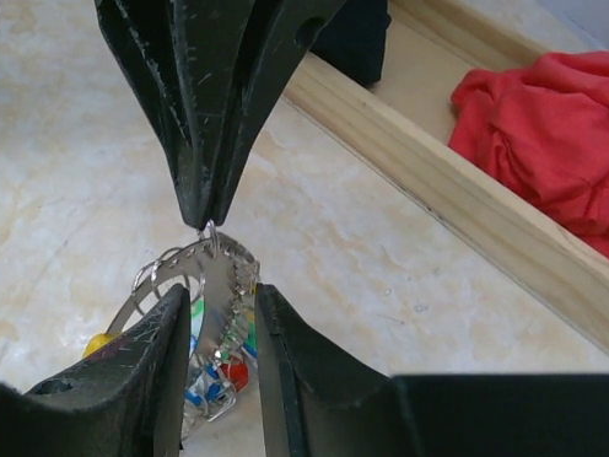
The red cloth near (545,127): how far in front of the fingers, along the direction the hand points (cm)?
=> 20.8 centimeters
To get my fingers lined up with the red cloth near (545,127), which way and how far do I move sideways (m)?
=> right by 0.236 meters
